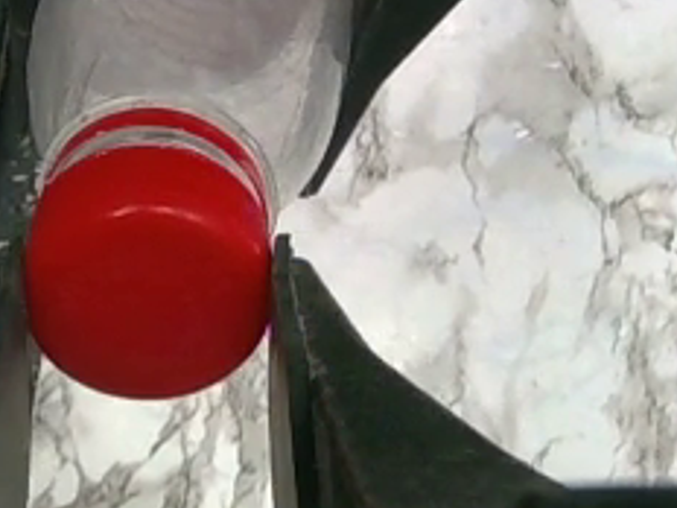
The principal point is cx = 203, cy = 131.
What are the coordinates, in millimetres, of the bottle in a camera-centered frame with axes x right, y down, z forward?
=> -2, -16, 174
